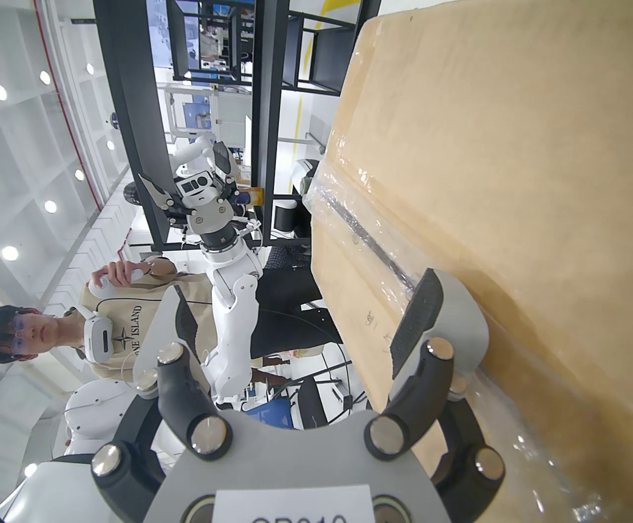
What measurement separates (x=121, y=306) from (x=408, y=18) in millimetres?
1046

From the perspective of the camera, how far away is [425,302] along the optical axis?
8.7 centimetres

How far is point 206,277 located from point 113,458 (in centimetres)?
89.7

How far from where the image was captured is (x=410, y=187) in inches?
5.15

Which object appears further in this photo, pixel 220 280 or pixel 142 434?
pixel 220 280

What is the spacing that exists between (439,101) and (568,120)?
0.06m

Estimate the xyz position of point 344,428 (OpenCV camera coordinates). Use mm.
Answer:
(7, 42, 59)

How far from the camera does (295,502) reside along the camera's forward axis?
0.04 m

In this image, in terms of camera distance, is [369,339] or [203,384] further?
[369,339]

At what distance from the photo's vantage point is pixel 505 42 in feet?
0.26

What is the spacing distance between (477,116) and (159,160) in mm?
876

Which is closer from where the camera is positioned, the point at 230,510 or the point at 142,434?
the point at 230,510

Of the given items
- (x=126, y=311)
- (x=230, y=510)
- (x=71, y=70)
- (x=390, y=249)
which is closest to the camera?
(x=230, y=510)

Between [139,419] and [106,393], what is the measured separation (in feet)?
1.76

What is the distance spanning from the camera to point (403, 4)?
0.33 metres

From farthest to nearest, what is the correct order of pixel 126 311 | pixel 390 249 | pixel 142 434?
pixel 126 311
pixel 390 249
pixel 142 434

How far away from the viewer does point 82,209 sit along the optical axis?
13.182 feet

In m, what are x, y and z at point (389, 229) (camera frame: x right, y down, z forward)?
(0.047, -0.018, 0.151)

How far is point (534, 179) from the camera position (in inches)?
3.11

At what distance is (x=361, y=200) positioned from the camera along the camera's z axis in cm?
17.9

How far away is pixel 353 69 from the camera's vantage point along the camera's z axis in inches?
6.66

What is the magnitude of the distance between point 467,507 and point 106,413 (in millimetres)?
588

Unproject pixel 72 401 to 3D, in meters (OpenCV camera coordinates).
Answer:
(-0.449, 0.262, 0.403)
